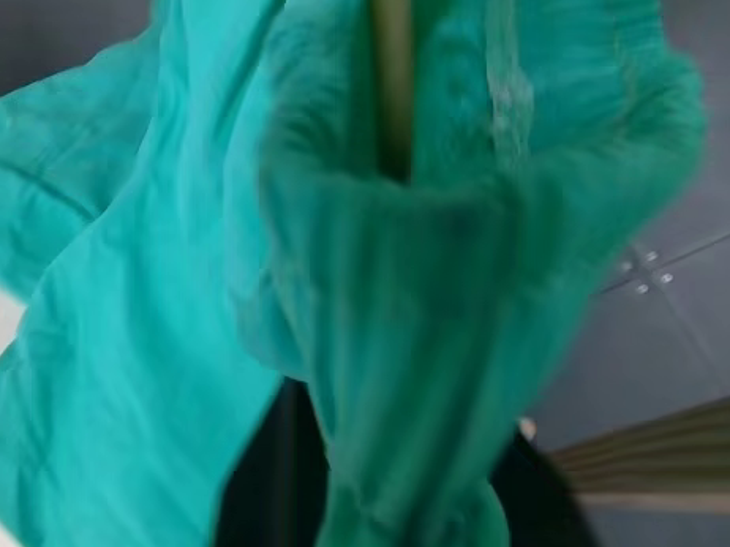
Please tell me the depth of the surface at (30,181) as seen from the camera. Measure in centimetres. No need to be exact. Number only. 25
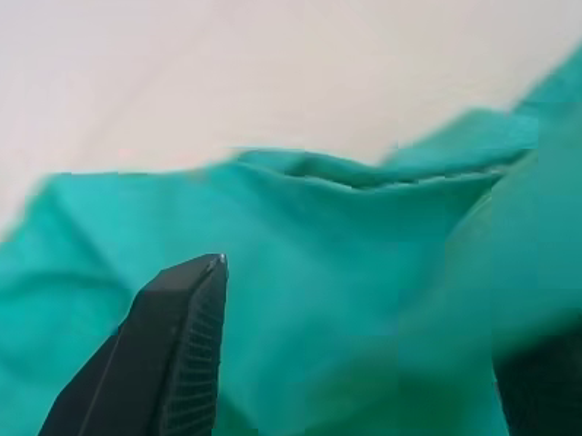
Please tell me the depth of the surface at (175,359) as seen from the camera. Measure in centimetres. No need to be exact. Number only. 7
